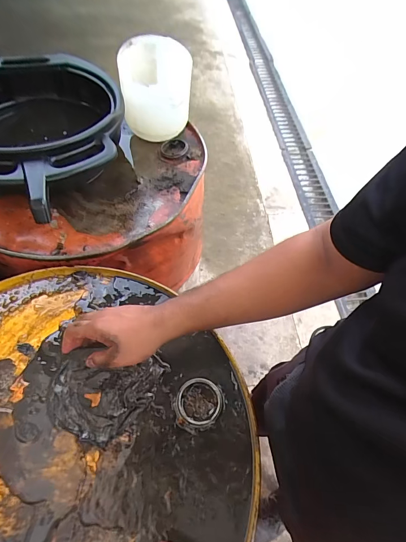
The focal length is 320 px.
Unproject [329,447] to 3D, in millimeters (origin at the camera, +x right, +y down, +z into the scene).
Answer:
(121, 169, 305)

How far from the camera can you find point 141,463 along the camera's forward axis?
0.436 metres

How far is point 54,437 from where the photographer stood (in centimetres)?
44.9

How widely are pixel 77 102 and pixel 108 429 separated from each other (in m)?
0.782

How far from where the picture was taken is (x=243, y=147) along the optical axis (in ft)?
7.338

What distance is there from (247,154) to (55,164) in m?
1.796

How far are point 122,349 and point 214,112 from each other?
2.461m

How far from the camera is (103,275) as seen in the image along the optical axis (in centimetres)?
59.0

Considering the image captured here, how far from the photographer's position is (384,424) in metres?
0.247

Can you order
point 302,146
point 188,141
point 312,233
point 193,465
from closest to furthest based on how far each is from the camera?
point 312,233, point 193,465, point 188,141, point 302,146

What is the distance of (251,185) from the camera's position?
2018 millimetres

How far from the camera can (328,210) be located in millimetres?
1979

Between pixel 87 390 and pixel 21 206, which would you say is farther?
pixel 21 206

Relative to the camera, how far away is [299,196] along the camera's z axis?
81.47 inches

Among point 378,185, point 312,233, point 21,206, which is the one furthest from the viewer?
point 21,206

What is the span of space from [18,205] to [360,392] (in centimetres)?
69.9

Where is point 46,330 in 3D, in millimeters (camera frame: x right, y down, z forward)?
(-262, 99, 532)

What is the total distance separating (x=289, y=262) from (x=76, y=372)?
0.352 m

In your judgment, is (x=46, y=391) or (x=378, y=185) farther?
(x=46, y=391)

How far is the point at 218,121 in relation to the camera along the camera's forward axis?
2.431 meters

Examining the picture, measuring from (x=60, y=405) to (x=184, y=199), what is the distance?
44.8 cm

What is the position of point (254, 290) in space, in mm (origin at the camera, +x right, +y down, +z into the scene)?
(66, 25, 407)

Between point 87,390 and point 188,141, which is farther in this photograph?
point 188,141
